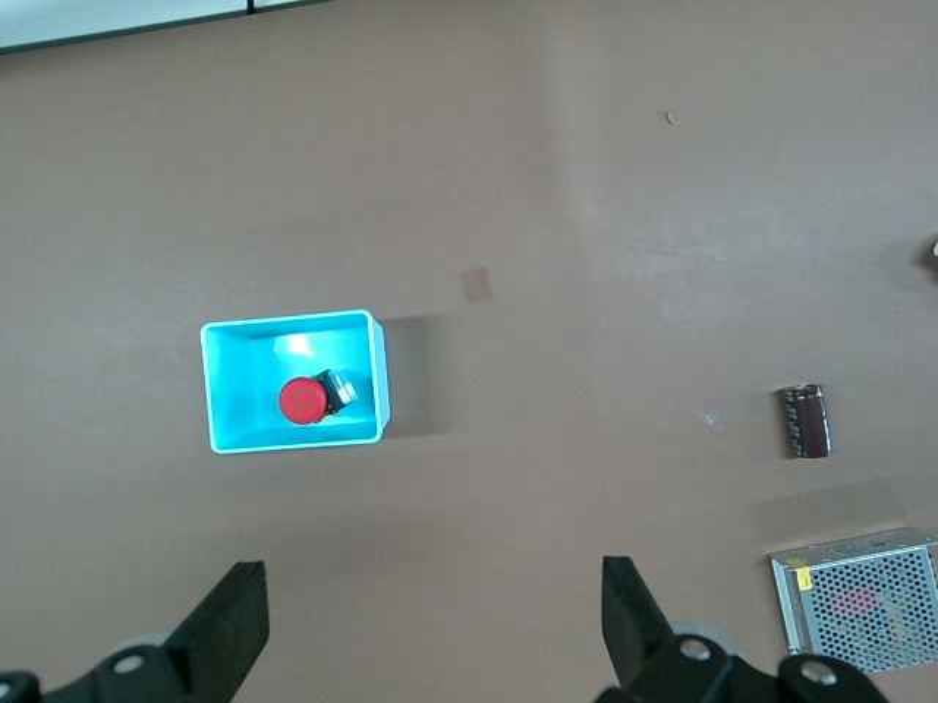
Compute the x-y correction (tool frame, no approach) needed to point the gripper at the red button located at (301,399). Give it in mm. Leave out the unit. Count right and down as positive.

[-127, -4]

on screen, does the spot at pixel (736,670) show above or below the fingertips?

below

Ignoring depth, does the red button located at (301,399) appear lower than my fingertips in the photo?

no

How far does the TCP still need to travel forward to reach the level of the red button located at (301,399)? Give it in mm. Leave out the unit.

287

